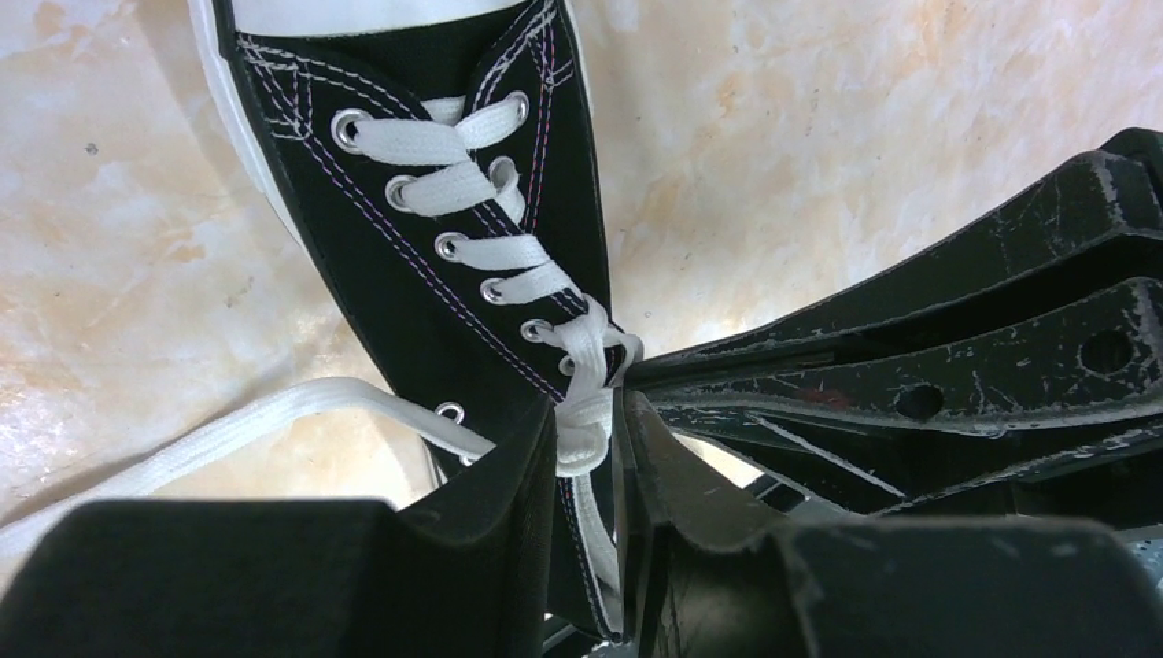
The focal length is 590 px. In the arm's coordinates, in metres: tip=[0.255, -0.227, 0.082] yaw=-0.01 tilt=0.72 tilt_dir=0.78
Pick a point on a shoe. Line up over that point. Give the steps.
Shoe: pixel (405, 103)
Where the gripper would land: (539, 364)
Error right in the image ≈ -0.033 m
Error up in the image ≈ 0.072 m
Image right, in the arm's axes = (cos(yaw), sin(yaw)) = (cos(-0.01), sin(-0.01)) = (1.000, -0.010)
Image up, in the arm's axes = (-sin(yaw), cos(yaw)) = (0.010, 1.000)
Move = error right · image right + error up · image up = -0.033 · (1.000, -0.010) + 0.072 · (0.010, 1.000) = (-0.032, 0.072) m
New position = tip + move = (0.255, -0.227) + (-0.032, 0.072) = (0.223, -0.155) m
Length of the move = √((-0.032)² + 0.072²) = 0.079 m
Already lined up (within 0.02 m)? 0.079 ≥ 0.02, so no
